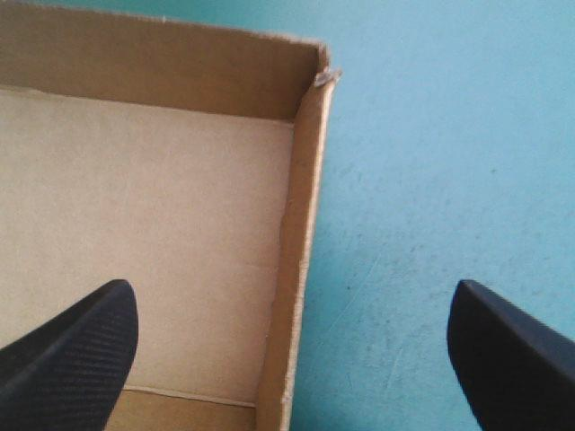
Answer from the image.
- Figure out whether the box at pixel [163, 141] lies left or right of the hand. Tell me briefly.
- With respect to the fingers, the box at pixel [163, 141] is located on the left.
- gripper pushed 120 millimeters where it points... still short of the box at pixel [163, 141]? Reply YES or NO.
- YES
